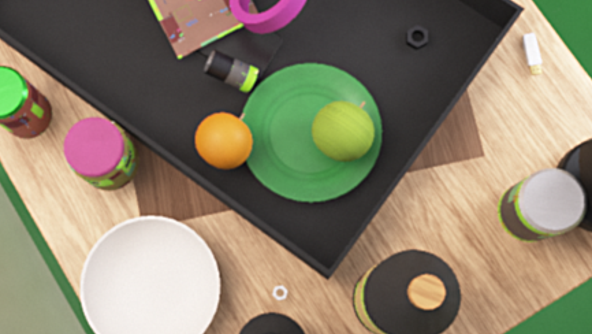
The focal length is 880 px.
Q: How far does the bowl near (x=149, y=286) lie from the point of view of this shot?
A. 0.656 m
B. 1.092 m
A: B
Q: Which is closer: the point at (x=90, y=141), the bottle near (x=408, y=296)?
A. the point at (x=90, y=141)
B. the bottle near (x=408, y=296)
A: B
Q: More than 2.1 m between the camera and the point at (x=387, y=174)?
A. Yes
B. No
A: B
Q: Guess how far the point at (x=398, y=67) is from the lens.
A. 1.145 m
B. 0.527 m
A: A
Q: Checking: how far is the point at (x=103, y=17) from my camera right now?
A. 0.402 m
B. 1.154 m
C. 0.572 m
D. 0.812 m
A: B
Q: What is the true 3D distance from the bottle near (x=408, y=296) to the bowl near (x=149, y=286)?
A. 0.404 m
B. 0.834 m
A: A
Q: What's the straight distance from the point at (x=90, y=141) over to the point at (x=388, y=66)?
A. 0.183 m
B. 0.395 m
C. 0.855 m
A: B
